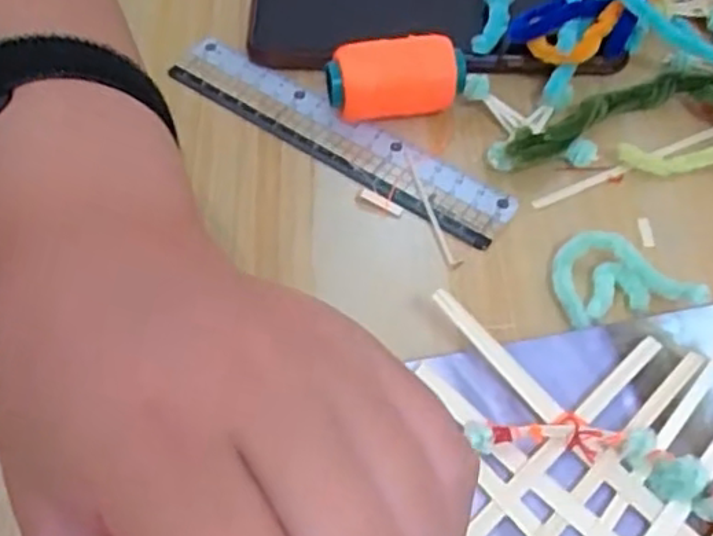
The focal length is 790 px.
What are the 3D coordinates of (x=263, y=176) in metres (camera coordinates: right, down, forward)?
(-0.038, -0.037, 0.324)

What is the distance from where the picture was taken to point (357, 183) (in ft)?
1.02

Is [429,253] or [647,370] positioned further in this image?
[429,253]

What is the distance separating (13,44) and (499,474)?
0.629 ft

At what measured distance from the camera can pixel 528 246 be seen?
0.972 feet

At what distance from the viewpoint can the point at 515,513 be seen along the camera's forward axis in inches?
9.17

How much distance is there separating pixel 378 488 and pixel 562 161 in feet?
0.70

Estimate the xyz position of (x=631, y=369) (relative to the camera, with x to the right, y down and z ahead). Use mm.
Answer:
(89, 33, 255)

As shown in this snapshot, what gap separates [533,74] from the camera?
1.140 ft

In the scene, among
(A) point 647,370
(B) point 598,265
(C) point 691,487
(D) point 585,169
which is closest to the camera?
(C) point 691,487

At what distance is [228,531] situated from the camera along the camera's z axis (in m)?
0.12

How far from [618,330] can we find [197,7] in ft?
0.85

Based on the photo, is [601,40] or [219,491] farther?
[601,40]

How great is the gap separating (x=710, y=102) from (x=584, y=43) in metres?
0.06

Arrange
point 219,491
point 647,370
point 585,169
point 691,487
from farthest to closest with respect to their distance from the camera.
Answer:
point 585,169 → point 647,370 → point 691,487 → point 219,491

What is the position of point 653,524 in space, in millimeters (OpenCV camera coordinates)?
(87, 75, 231)

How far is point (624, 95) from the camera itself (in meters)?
0.33

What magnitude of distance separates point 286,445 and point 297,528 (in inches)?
0.53

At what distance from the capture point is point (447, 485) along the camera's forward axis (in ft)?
0.50

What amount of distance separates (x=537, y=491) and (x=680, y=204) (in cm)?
14.1

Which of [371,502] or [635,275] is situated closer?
[371,502]

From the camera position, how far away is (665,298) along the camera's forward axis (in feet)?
0.91

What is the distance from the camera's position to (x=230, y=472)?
0.13 m
